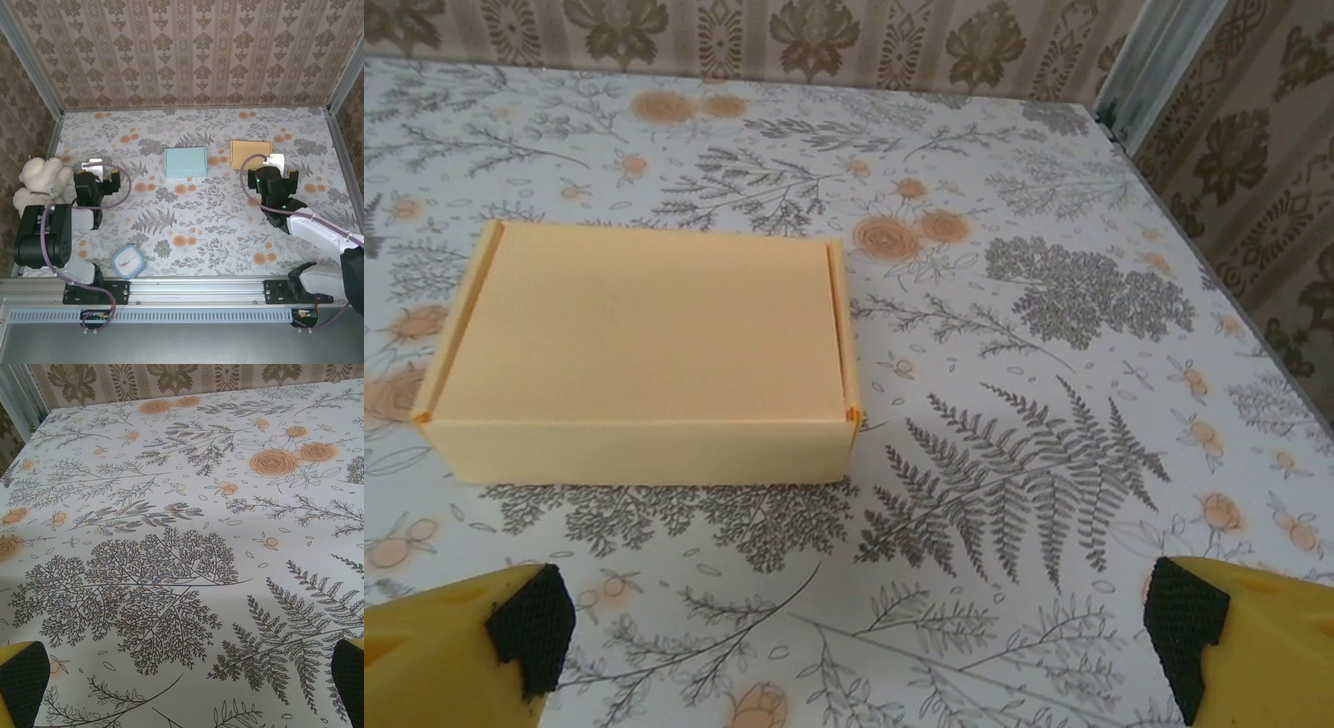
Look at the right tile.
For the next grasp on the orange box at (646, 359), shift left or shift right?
Left

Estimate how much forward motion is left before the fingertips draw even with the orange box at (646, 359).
13 cm

